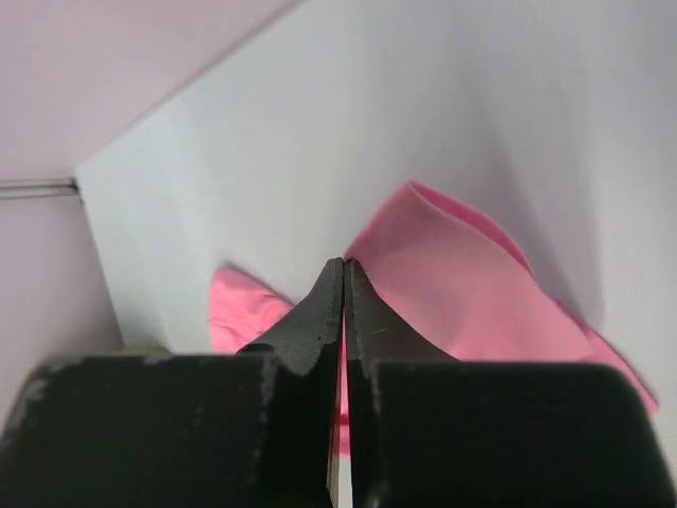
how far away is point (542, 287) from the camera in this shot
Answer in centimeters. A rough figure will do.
37 centimeters
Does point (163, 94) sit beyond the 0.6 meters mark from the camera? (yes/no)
No
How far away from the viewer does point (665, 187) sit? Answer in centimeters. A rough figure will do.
32 centimeters
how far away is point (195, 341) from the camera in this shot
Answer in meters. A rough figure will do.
0.65 meters
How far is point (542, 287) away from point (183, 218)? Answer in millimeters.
508 millimeters
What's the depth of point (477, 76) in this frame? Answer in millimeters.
394 millimeters
